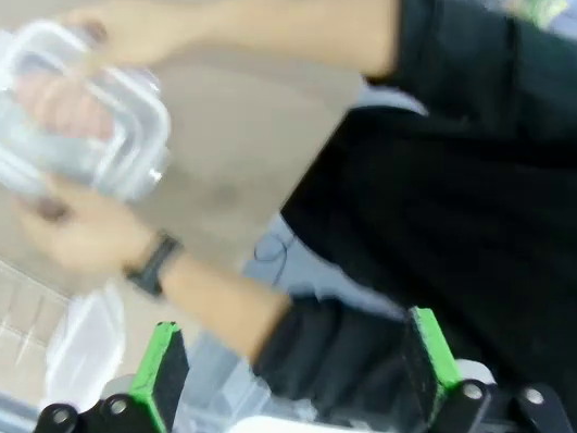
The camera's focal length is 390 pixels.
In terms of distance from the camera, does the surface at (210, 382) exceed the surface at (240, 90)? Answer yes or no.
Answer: yes
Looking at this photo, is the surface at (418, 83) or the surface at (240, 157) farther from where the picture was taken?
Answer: the surface at (240, 157)
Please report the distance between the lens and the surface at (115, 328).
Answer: 38.1 centimetres
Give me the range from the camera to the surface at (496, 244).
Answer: 40.3 centimetres
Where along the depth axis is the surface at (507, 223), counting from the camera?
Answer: 39.9 centimetres
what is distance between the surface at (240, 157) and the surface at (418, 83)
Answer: 26.2 centimetres
